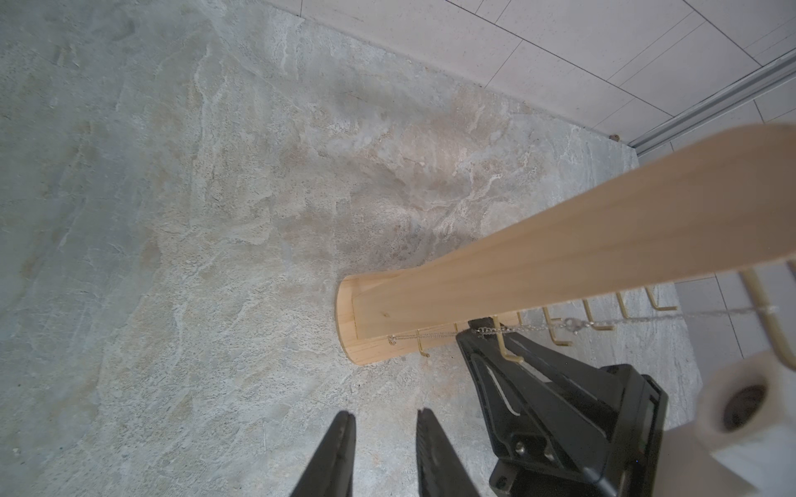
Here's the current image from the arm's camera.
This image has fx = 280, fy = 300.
Taken left-right from the claw, the wooden stand located at 656,242 is located 0.065 metres right.
On the wrist cam picture, the wooden stand located at 656,242 is away from where the fingers aim, vertically, by 0.061 metres up.
